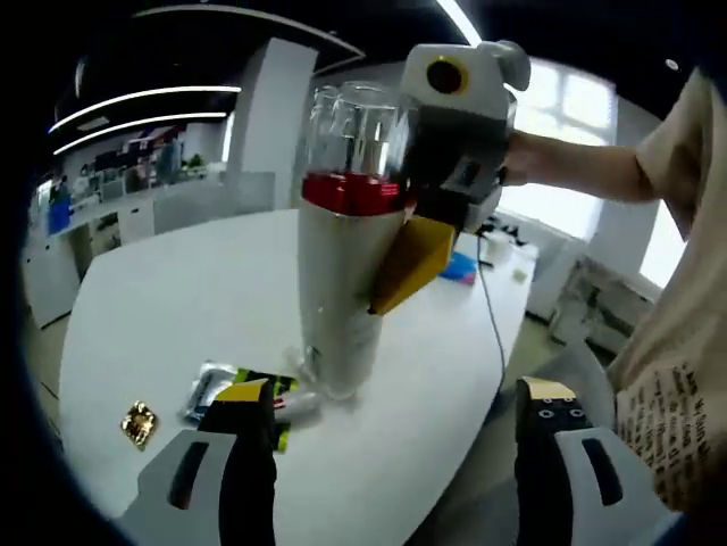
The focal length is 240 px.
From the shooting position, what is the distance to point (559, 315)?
165.1cm

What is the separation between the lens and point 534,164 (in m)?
0.175

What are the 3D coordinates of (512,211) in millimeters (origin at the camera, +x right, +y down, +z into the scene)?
(1179, -649, 1985)

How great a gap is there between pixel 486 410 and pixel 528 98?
253.2 centimetres

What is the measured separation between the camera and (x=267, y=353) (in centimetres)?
33.7

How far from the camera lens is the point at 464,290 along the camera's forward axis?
0.659 meters

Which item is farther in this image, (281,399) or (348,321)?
(281,399)

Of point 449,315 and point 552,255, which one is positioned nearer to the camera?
point 449,315

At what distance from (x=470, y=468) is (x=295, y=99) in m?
3.085

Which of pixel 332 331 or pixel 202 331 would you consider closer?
pixel 332 331

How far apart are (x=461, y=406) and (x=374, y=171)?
0.346 meters

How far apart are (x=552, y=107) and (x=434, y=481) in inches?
103.47

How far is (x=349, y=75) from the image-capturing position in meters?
2.300

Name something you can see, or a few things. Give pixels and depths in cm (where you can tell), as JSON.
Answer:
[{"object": "table", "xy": [148, 307]}, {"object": "fallen tube", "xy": [298, 400], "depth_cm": 24.7}, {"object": "gold packet", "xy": [138, 422]}]

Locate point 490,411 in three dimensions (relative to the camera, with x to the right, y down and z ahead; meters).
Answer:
(0.162, 0.207, 0.316)

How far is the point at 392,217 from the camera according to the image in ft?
0.294

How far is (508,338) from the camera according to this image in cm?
48.3

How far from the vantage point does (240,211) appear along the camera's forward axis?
1538 millimetres
